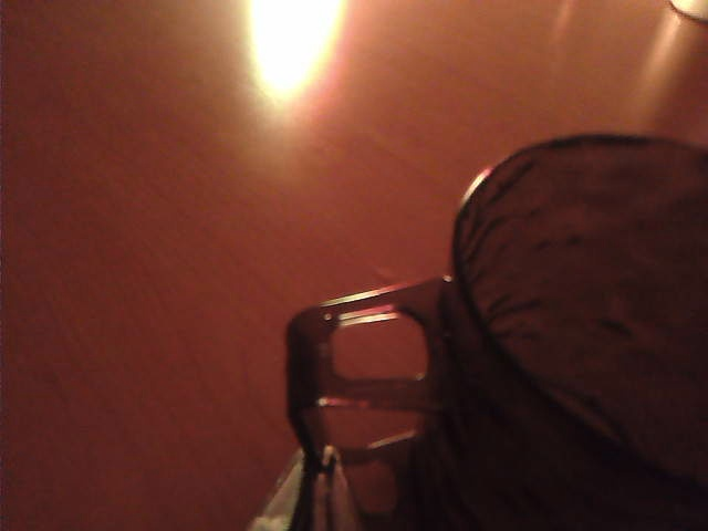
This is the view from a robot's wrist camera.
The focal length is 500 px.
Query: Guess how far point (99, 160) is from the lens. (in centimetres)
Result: approx. 23.2 cm
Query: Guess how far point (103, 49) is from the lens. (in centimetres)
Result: approx. 31.3 cm
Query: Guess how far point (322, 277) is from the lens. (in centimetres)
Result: approx. 20.4 cm
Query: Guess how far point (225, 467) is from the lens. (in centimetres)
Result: approx. 14.2 cm
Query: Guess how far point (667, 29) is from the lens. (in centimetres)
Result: approx. 60.4 cm
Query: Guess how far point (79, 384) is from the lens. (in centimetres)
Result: approx. 15.3 cm
